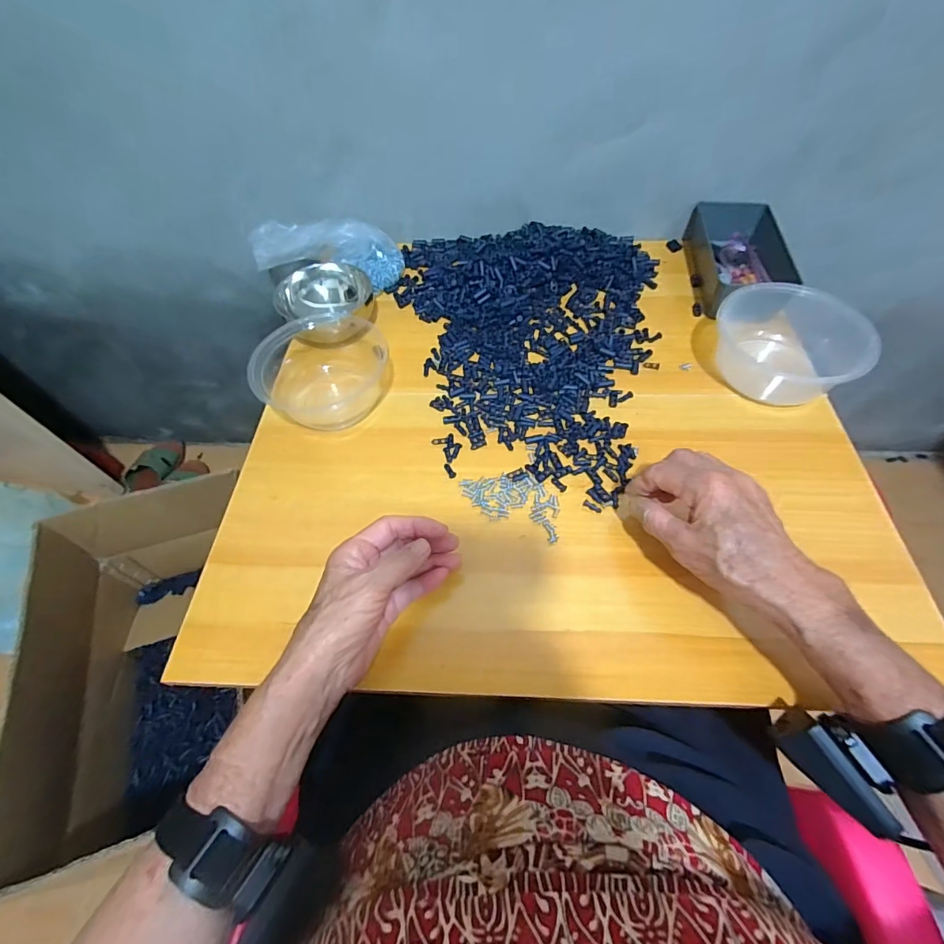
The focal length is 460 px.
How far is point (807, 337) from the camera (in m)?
0.455
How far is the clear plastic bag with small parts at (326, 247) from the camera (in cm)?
58.8
